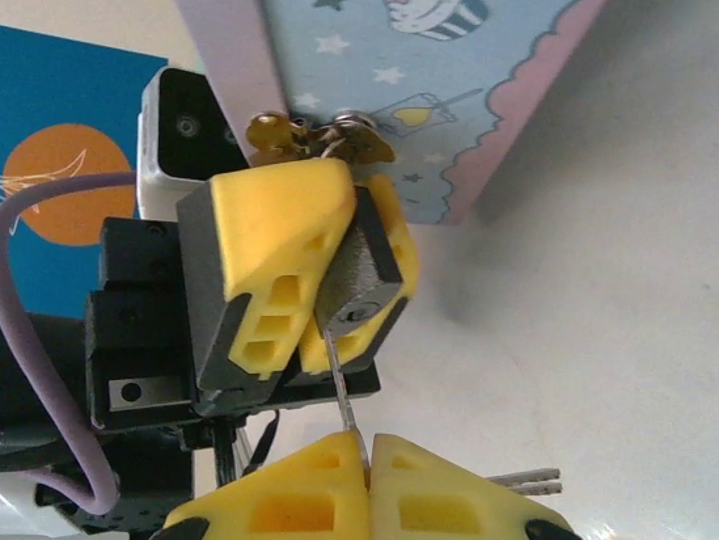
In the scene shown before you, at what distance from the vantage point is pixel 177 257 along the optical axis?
17.4 centimetres

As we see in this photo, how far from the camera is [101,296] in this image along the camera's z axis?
0.160 metres

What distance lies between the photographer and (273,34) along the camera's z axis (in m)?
0.099

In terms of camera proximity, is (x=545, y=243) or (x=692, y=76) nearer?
(x=692, y=76)

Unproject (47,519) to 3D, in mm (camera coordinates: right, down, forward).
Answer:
(-161, 129, 261)

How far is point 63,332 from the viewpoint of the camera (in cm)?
20.9

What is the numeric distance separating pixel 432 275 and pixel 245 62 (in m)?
0.160

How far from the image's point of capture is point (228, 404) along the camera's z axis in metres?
0.157

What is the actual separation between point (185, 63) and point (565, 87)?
26.95 inches

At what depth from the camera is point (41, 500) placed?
25.3cm

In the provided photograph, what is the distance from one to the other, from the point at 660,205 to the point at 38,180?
750 mm

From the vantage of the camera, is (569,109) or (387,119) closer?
(387,119)

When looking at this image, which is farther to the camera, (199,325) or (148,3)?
(148,3)

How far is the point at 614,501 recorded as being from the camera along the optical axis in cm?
14.2

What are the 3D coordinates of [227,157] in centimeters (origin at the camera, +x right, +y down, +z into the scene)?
(-4.9, -4.1, 19.1)

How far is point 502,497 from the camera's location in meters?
0.069

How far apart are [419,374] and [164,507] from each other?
148 mm

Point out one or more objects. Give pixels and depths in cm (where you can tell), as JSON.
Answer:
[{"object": "padlock", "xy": [366, 278], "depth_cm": 12.1}, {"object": "key", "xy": [347, 405]}, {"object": "blue tin", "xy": [468, 54], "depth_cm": 10.2}]
